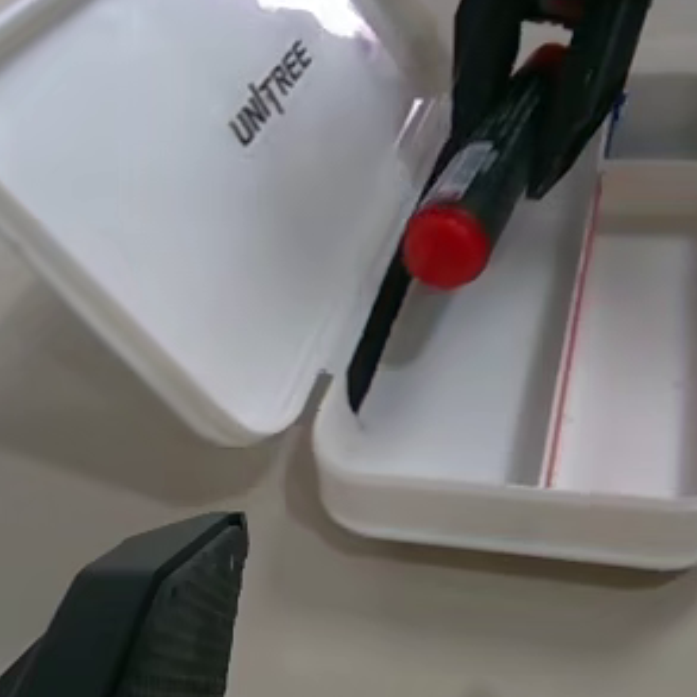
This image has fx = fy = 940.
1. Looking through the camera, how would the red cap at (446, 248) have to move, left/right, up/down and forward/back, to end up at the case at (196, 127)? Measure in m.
0.053m to the left / 0.025m up / 0.004m back.
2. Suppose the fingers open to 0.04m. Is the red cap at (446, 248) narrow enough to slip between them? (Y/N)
Y.
